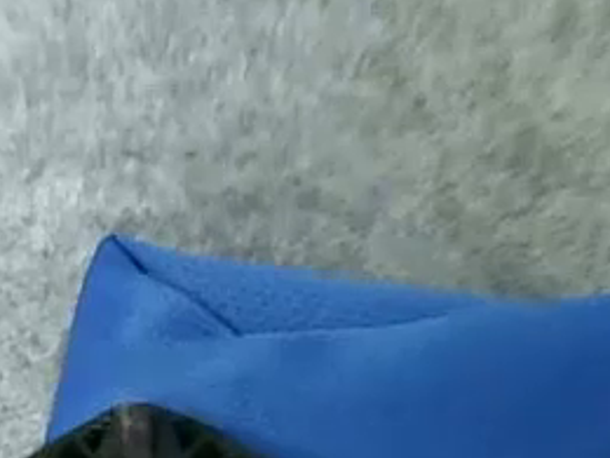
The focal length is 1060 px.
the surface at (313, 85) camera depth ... 5.8 in
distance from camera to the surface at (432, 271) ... 6.1 in
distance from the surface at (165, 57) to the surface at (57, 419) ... 2.0 in
